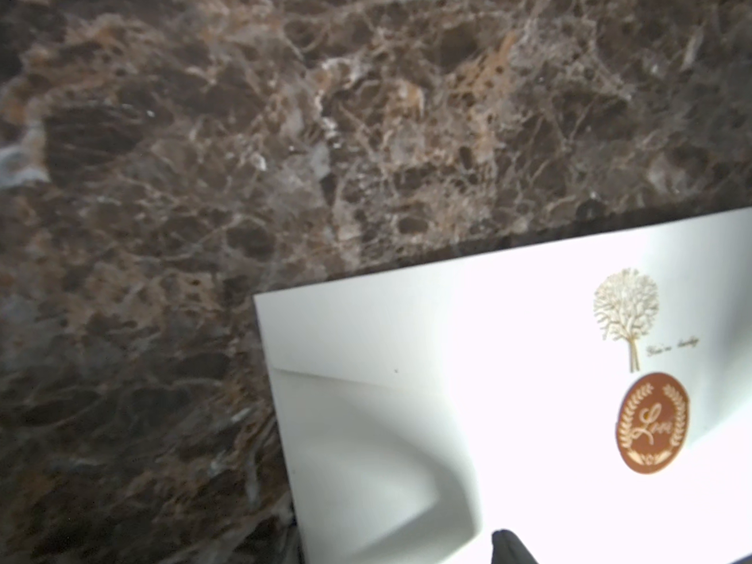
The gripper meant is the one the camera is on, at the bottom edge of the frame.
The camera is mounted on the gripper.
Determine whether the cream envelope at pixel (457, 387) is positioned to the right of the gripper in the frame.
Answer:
yes
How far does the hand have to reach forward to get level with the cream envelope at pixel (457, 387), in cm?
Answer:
2.3
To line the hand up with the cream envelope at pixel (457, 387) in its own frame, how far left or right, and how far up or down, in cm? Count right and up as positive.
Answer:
(1.8, 2.9)
